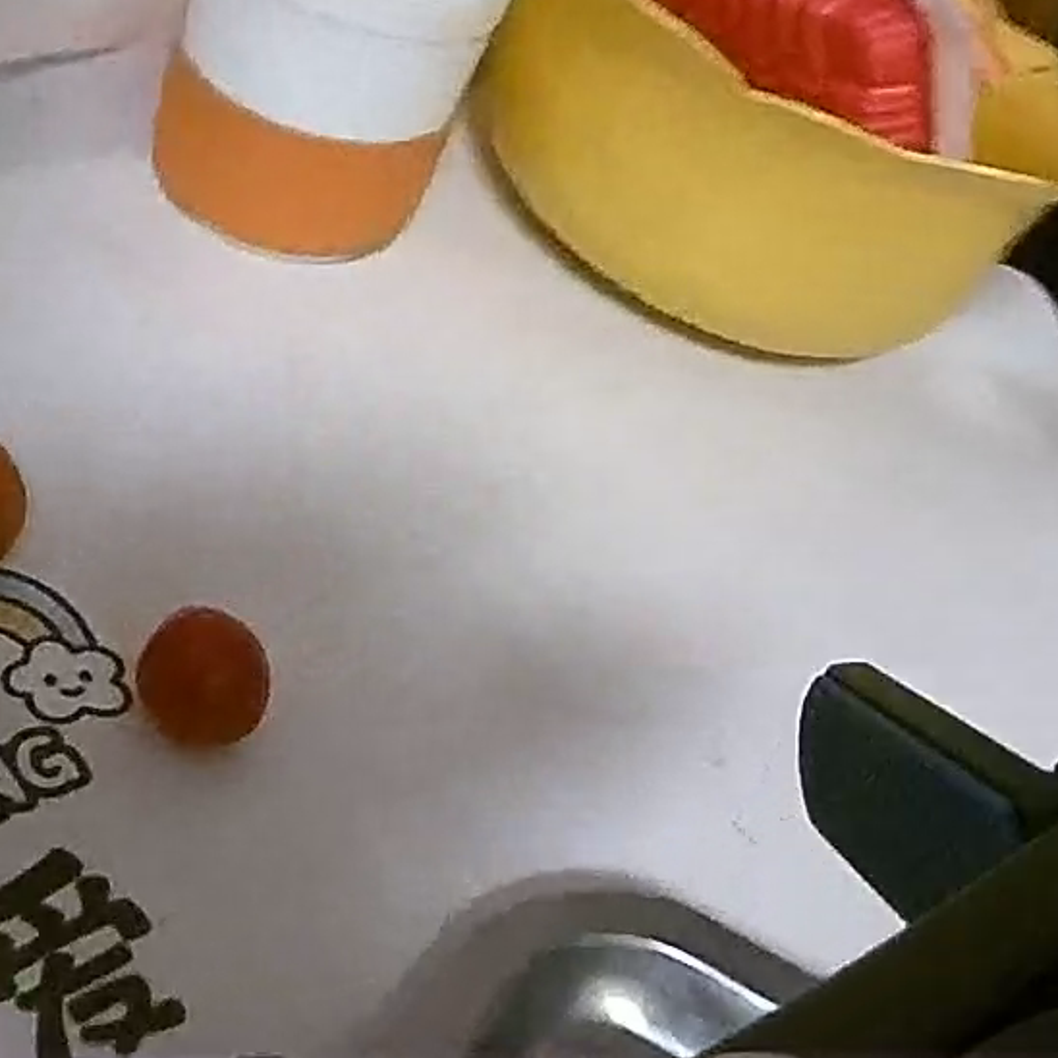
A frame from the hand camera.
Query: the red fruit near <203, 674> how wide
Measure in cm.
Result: Looks like 2.5 cm.
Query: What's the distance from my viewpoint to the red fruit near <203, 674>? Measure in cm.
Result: Its depth is about 25.4 cm.
